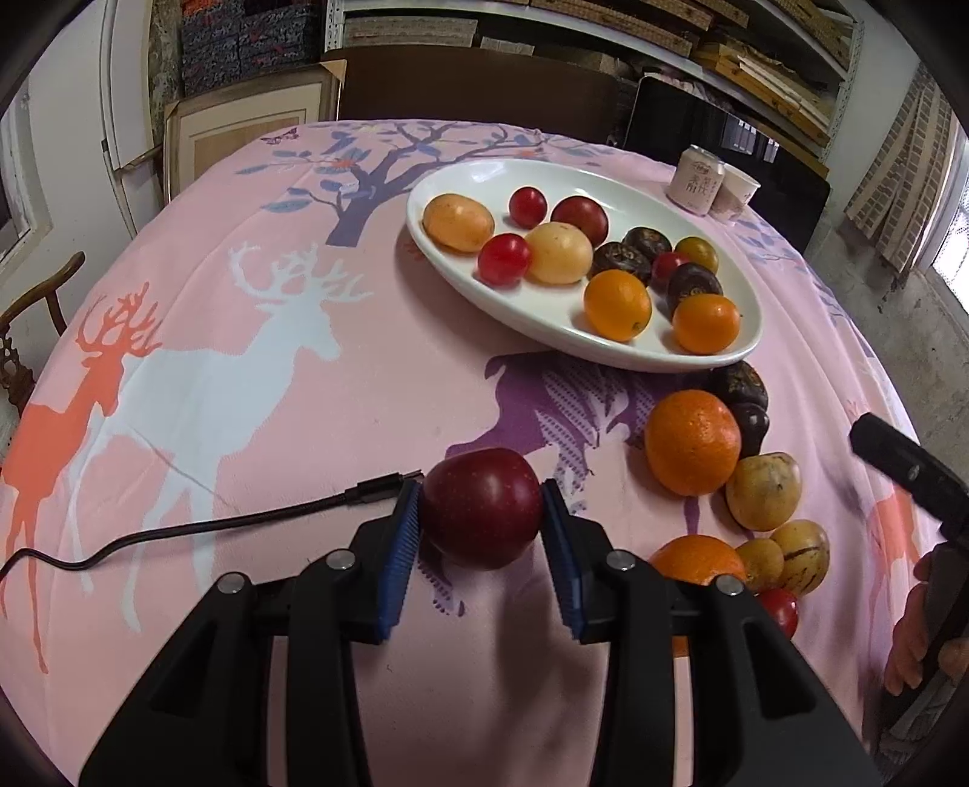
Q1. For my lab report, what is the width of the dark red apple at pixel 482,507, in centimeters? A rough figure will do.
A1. 4 centimeters

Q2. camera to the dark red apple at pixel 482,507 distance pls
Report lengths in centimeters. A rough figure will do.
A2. 10 centimeters

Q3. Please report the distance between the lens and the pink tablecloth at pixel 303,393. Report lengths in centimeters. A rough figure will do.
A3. 15 centimeters

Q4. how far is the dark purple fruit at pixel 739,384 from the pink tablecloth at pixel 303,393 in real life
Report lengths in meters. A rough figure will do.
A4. 0.22 meters

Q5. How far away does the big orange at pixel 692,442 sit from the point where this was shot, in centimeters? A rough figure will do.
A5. 13 centimeters

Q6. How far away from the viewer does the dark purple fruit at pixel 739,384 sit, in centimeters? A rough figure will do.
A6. 17 centimeters

